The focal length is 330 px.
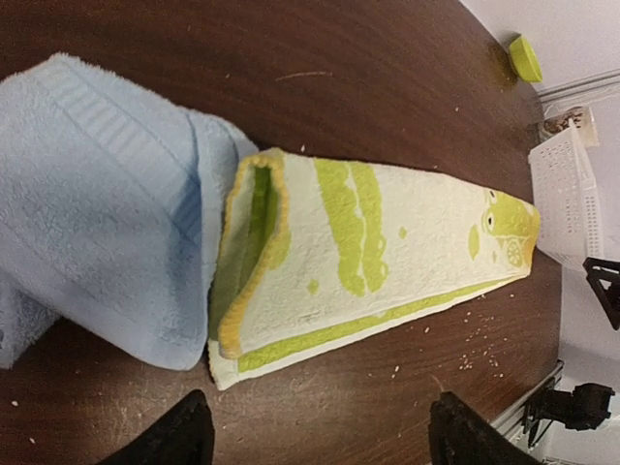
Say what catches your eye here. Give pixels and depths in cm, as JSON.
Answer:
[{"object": "pale blue towel", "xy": [98, 203], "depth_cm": 10.5}]

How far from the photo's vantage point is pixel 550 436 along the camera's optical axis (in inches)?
23.97

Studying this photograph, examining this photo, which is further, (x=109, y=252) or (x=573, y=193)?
(x=573, y=193)

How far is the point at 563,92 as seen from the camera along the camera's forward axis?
2.179 ft

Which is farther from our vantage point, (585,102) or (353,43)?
(585,102)

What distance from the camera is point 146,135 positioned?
122mm

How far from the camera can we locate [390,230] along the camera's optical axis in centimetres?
25.0

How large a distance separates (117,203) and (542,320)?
0.67 meters

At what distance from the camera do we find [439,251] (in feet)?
0.95

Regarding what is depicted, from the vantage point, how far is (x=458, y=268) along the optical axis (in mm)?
311

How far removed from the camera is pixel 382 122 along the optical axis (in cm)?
26.9

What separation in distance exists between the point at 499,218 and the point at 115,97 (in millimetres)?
418

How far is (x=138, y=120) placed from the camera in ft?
0.39

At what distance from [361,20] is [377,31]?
21mm

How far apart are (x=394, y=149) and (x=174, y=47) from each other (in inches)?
7.72

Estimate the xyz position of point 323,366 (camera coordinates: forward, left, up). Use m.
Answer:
(0.214, -0.003, -0.086)

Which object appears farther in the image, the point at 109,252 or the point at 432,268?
the point at 432,268

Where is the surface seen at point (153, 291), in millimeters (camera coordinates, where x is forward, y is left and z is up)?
(135, 75, -22)
